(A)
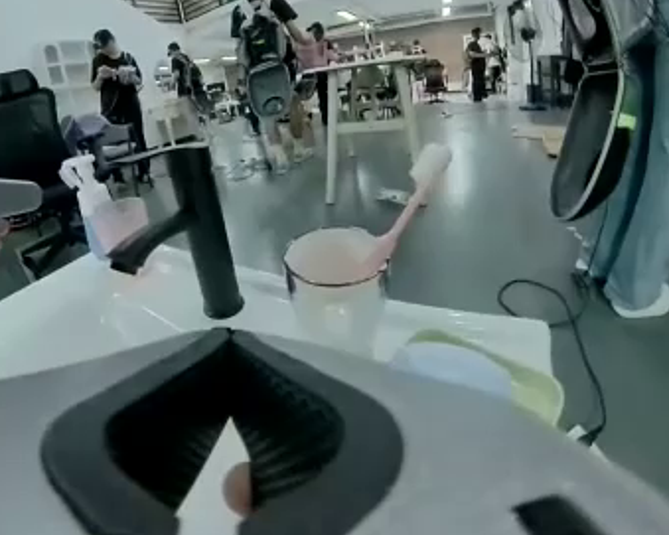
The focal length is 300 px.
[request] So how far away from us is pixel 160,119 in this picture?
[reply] 363 cm
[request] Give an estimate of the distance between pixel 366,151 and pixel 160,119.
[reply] 334 cm
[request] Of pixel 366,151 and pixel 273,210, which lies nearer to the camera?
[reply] Pixel 273,210
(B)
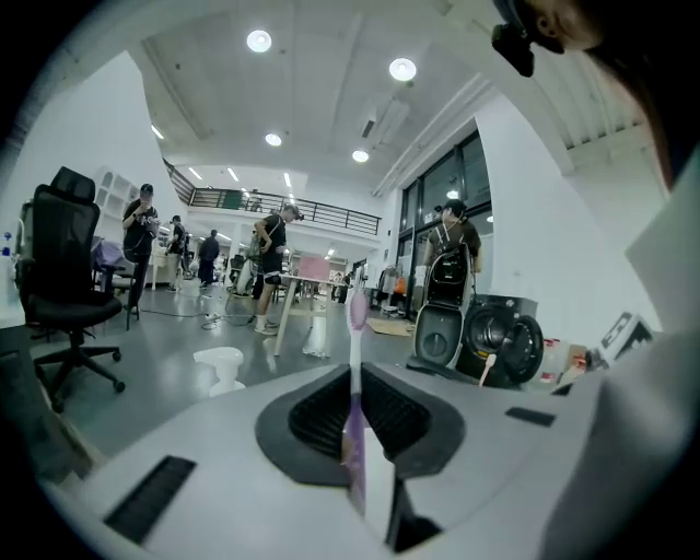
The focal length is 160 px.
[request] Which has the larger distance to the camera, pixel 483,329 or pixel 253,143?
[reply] Pixel 253,143
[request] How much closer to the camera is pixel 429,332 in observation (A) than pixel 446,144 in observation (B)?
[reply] 276 cm
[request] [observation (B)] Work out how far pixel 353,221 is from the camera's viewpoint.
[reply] 609 cm
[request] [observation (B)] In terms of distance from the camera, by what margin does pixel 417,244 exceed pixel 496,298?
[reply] 317 cm
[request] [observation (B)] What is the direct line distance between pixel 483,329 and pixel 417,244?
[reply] 345 cm
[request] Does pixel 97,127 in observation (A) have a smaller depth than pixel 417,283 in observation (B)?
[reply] Yes
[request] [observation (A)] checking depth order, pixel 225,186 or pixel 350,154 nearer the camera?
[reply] Pixel 225,186
